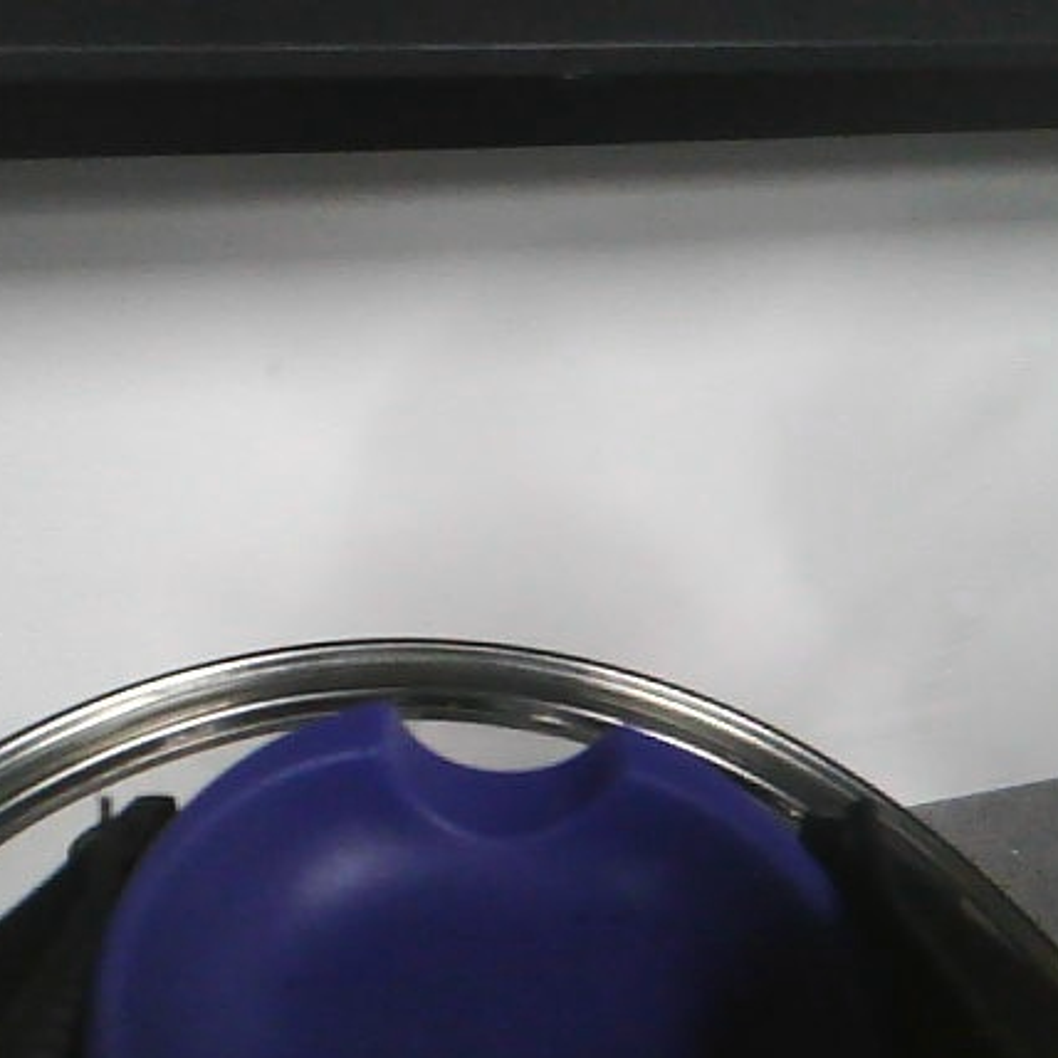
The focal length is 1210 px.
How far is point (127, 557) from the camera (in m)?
0.364
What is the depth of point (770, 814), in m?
0.102
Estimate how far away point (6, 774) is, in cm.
14.8
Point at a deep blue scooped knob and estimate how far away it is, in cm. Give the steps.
Location: (394, 962)
Opposite edges: (107, 946), (851, 946)
Apparent size = 851 - 107 = 744 px
Actual size ≈ 5.5 cm
Distance from the camera = focal length × actual size / apparent size = 1210 × 5.5 / 744 = 8.9 cm
